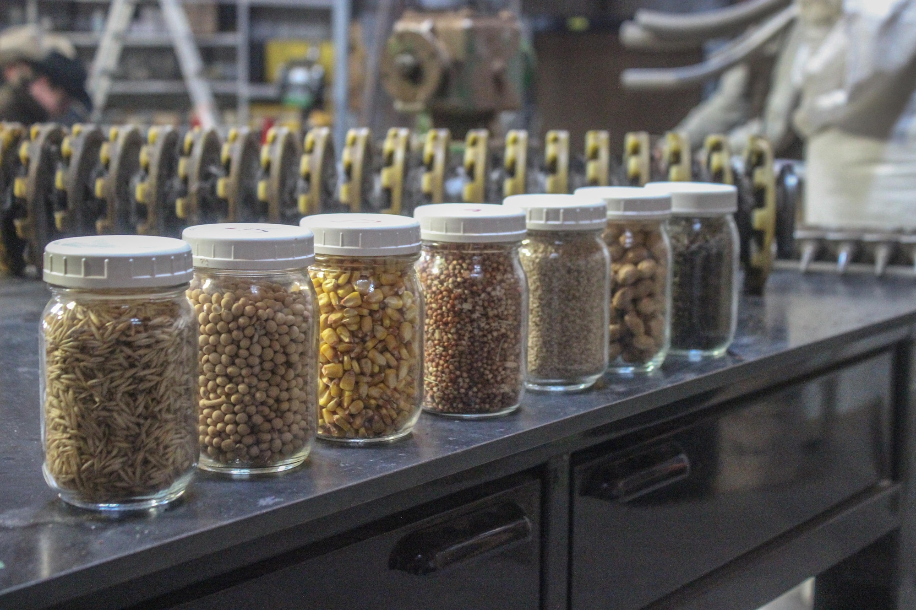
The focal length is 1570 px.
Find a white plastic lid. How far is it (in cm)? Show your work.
Location: (118, 261)
Opposite edges: (45, 263), (191, 263)
Size in pixels = 191 − 45 = 146 px
Actual size ≈ 7.3 cm
Distance from the camera = focal length × actual size ÷ size in pixels = 1570 × 7.3 ÷ 146 = 78.5 cm
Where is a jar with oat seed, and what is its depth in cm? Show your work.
Location: (119, 370)
Opposite edges: (116, 235), (119, 510)
Size in pixels = √((119 − 116)² + (510 − 235)²) = 275 px
Actual size ≈ 13.8 cm
Distance from the camera = focal length × actual size ÷ size in pixels = 1570 × 13.8 ÷ 275 = 78.8 cm
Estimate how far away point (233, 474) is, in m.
0.86
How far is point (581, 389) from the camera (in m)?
1.05
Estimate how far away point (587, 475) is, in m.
1.01
